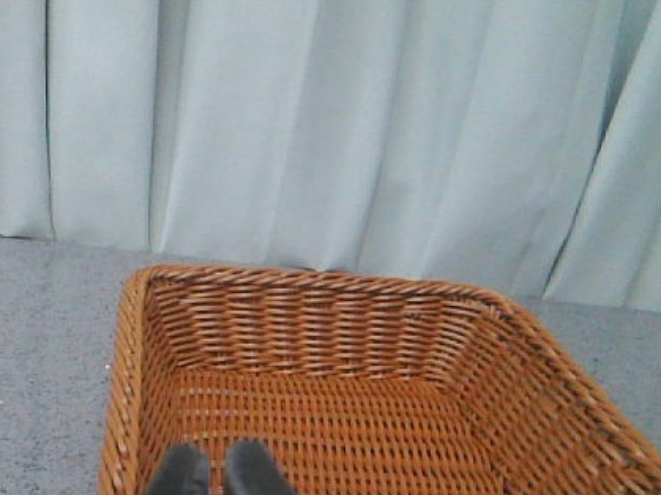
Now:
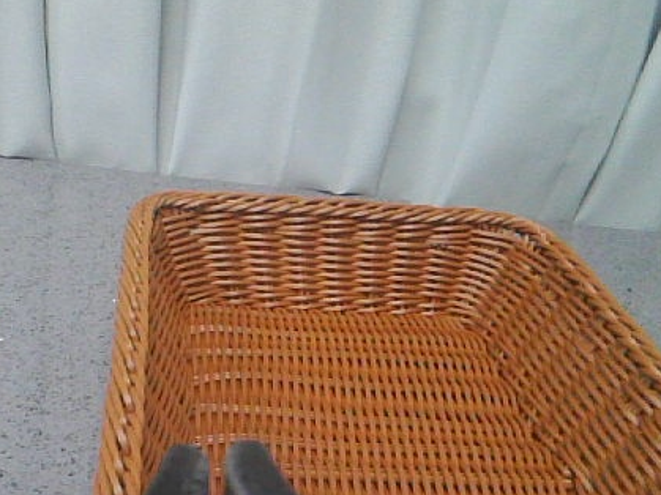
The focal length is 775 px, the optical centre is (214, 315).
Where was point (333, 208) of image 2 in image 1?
[313, 280]
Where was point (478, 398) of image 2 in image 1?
[452, 455]
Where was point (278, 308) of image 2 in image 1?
[263, 372]
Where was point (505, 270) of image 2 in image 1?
[474, 337]
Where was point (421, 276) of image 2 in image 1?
[397, 344]
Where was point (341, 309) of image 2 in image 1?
[322, 374]
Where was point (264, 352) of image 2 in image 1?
[250, 412]
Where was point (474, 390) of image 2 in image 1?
[448, 448]
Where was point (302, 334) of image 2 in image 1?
[285, 397]
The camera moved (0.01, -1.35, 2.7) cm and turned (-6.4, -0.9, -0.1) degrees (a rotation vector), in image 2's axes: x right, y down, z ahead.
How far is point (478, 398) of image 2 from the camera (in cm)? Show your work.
Same point in image 1: (452, 455)
Lens distortion: small
Corrected for the turn = (452, 455) rotated by (6.4, 0.9, 0.1) degrees = (462, 368)
Shift in y = 368 - 398 = -30 px
Pixels from centre = 368 - 315 = 53 px
Depth = (focal length * move down - pixels from centre * move ahead) / shift = (775 * (-1.35) - 53 * 2.7) / (-30) = (-1046.25 - 143.1) / (-30) = -1189.35 / (-30) = 39.6 cm
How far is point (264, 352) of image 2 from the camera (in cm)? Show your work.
Same point in image 1: (250, 412)
Lens distortion: small
Corrected for the turn = (250, 412) rotated by (6.4, 0.9, 0.1) degrees = (262, 325)
Shift in y = 325 - 352 = -27 px
Pixels from centre = 325 - 315 = 10 px
Depth = (focal length * move down - pixels from centre * move ahead) / shift = (775 * (-1.35) - 10 * 2.7) / (-27) = (-1046.25 - 27) / (-27) = -1073.25 / (-27) = 39.8 cm
